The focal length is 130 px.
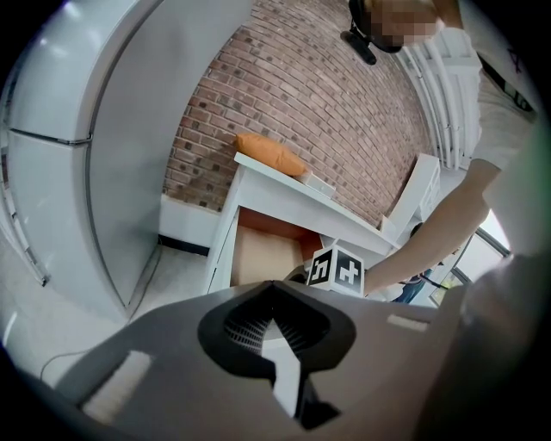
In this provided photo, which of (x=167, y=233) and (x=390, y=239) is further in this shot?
(x=167, y=233)

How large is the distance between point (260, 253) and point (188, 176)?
0.641 meters

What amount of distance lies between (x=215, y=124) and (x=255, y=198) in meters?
0.623

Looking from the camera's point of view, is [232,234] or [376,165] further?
[376,165]

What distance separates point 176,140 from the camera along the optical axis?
1.784 ft

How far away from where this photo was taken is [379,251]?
508 mm

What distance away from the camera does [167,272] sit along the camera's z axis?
0.655m

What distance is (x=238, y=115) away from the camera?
1.897 ft

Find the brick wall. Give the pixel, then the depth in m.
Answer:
(327, 104), 0.649 m

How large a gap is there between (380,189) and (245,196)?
5.146ft

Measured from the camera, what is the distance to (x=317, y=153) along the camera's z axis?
2.640ft

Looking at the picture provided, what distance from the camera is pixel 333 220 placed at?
32.1cm

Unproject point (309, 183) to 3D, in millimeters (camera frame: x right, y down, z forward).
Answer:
(198, -197, 694)

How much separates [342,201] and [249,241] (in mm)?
1005

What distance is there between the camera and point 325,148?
80.2 cm

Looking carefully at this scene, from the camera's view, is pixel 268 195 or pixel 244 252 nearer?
pixel 268 195

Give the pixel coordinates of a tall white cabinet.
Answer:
(69, 172)

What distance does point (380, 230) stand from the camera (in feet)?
3.242

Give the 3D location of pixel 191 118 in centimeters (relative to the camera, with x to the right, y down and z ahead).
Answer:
(-43.0, -53.0, 51.4)
